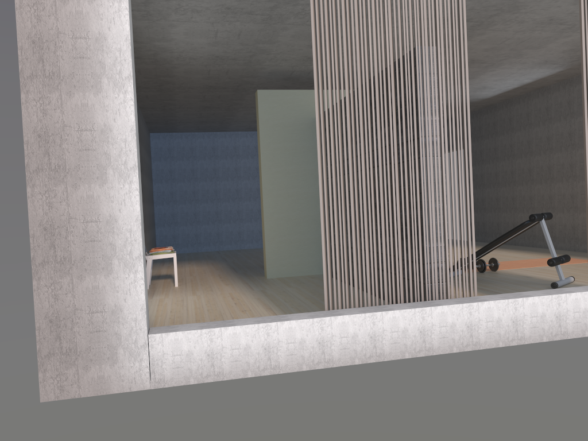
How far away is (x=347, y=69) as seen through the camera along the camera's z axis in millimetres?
3340

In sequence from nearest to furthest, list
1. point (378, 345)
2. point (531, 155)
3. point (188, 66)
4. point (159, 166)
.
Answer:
1. point (378, 345)
2. point (188, 66)
3. point (531, 155)
4. point (159, 166)

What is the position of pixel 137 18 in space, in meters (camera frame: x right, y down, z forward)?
(-1.45, -1.88, 4.73)

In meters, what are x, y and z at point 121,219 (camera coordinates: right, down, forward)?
(-0.96, -0.01, 2.83)

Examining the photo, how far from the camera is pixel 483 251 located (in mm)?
5673

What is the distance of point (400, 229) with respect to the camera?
3.43 metres

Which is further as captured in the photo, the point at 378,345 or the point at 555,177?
the point at 555,177

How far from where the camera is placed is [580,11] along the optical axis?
373 cm

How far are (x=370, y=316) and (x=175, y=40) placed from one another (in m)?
3.78

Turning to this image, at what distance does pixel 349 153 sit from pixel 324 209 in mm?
405

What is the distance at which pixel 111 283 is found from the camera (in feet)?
9.26

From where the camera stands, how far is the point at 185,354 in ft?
9.58

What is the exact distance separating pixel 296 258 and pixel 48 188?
4.42m

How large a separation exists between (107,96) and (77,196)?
0.58 m

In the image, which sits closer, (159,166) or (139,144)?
(139,144)

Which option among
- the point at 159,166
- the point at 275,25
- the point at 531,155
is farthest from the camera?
the point at 159,166

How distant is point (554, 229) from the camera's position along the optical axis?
28.2 feet

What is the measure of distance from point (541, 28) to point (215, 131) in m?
7.68

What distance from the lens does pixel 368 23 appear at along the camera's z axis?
3.35 meters

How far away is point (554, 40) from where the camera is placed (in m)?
6.06

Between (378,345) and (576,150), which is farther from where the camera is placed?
(576,150)

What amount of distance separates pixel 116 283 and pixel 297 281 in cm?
374

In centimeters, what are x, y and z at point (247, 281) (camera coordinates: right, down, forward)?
(-61, 79, 667)
